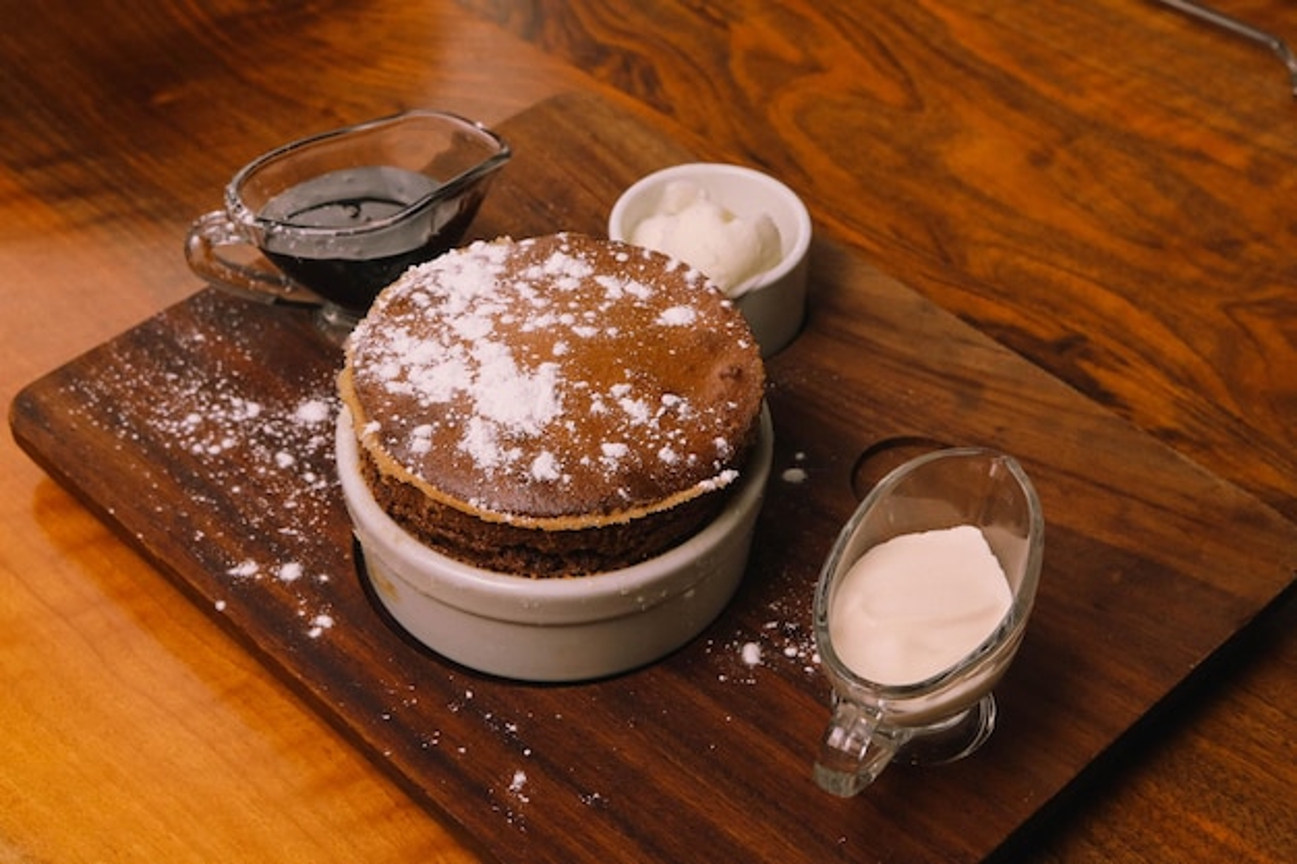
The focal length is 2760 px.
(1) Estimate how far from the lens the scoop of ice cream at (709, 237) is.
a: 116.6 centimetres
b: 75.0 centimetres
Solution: b
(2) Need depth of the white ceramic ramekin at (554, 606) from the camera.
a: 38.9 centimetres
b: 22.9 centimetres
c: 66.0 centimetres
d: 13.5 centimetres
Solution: c
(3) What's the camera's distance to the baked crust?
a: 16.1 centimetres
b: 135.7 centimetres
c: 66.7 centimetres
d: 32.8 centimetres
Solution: c
